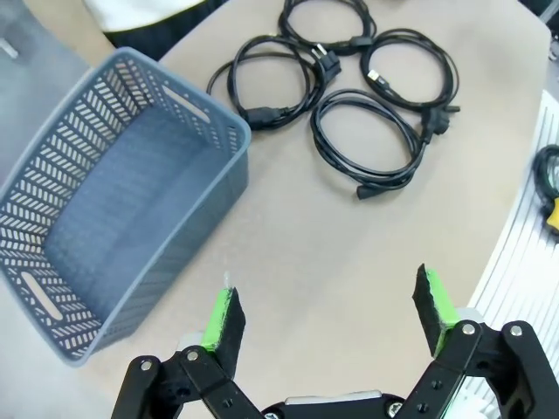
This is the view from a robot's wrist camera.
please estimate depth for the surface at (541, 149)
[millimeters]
555 mm
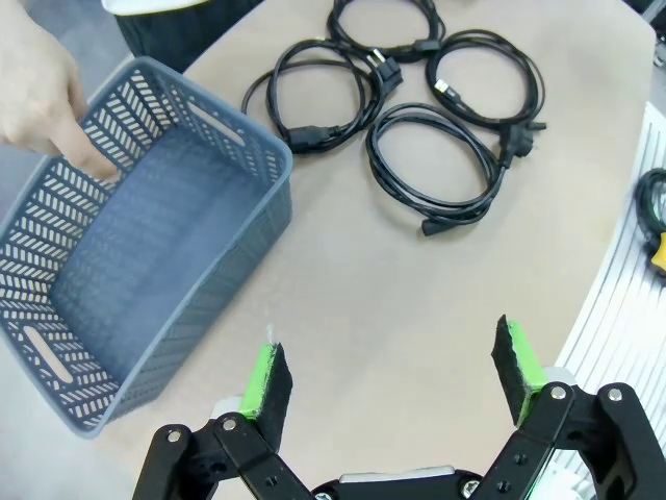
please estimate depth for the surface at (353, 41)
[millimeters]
441 mm
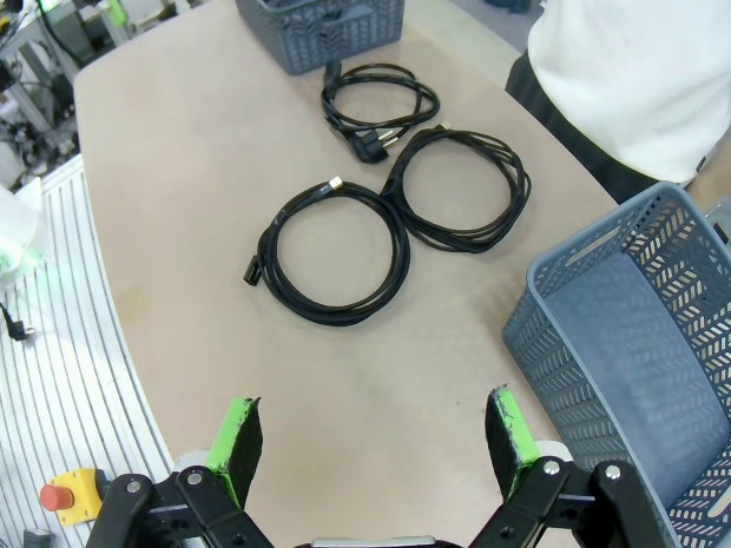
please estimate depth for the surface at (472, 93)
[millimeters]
566 mm
